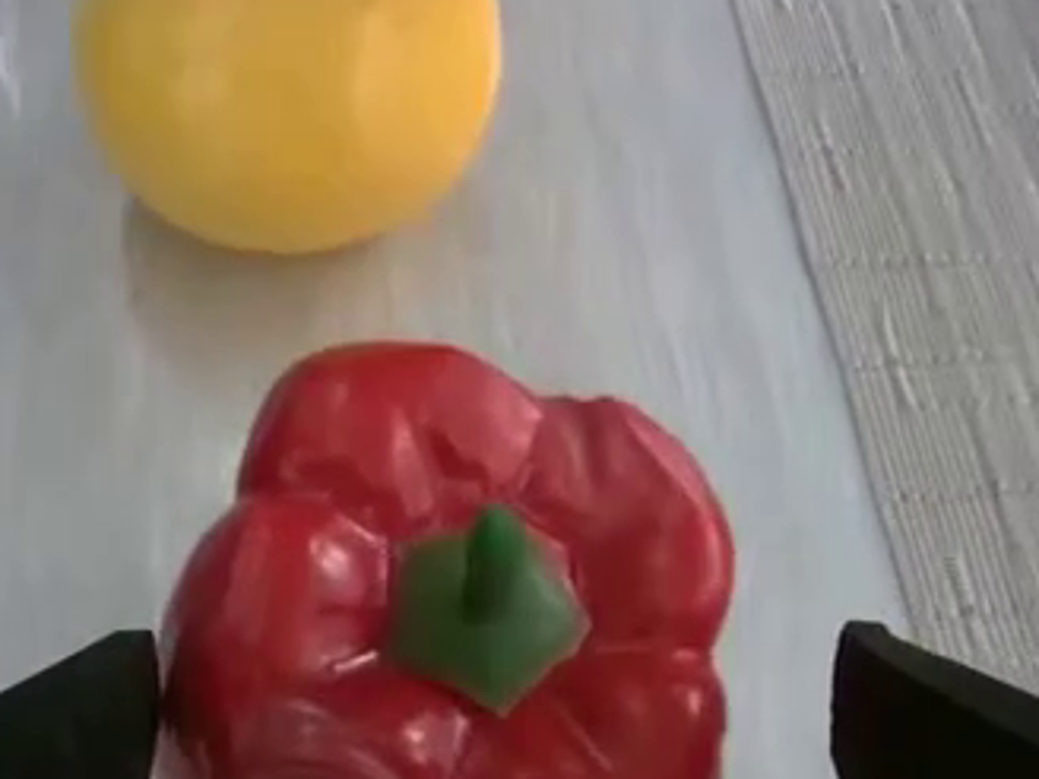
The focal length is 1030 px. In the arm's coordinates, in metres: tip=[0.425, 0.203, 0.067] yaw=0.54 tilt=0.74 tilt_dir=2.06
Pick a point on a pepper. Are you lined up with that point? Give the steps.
Pepper: at (448, 707)
Spot straight below the gripper: (517, 682)
Offset right in the image ≈ -0.008 m
Offset up in the image ≈ -0.003 m
Image right, in the arm's axes = (cos(yaw), sin(yaw)) = (cos(0.54), sin(0.54)) = (0.858, 0.514)
Image up, in the arm's axes = (-sin(yaw), cos(yaw)) = (-0.514, 0.858)
Move = offset right × image right + offset up × image up = -0.008 × (0.858, 0.514) + (-0.003) × (-0.514, 0.858) = (-0.005, -0.007) m
New position = tip + move = (0.425, 0.203) + (-0.005, -0.007) = (0.420, 0.196) m
Length of the move = √((-0.005)² + (-0.007)²) = 0.009 m
Lined up (within 0.02 m)? 0.009 < 0.02, so yes
